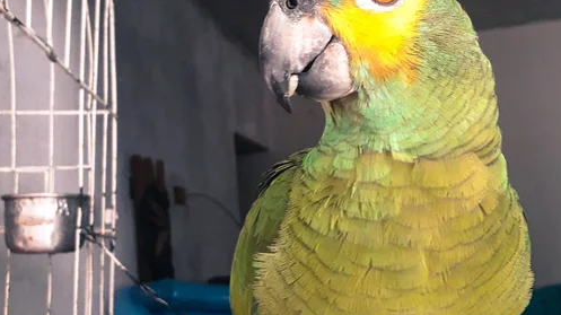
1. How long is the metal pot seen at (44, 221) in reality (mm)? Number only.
83
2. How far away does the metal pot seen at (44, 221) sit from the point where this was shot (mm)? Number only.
671
